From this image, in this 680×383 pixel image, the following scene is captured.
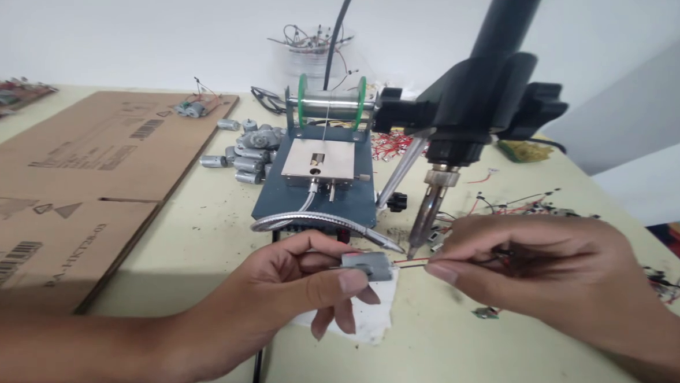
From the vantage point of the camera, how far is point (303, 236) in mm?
148

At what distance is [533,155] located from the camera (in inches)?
13.18

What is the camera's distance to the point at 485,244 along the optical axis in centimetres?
11.5

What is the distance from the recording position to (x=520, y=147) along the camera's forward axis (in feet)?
1.100

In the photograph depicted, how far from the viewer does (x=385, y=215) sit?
0.252 meters

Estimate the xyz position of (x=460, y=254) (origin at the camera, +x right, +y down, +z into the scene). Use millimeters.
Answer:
(70, 49, 118)

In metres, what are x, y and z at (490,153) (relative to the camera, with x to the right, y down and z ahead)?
(0.254, -0.087, 0.354)

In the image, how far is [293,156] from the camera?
17.8 cm

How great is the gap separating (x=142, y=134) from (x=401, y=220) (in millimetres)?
459

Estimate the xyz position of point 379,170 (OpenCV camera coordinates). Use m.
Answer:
(0.061, -0.044, 0.307)

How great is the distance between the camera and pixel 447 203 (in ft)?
0.908

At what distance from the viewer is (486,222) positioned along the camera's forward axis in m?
0.120

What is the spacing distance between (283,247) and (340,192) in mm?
84

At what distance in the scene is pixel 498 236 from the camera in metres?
0.114
